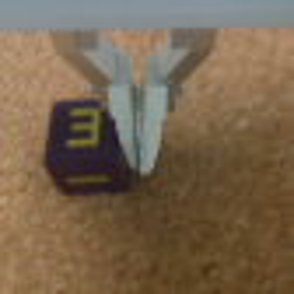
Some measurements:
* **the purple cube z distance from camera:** 16.4 cm
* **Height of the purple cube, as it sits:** 4.3 cm
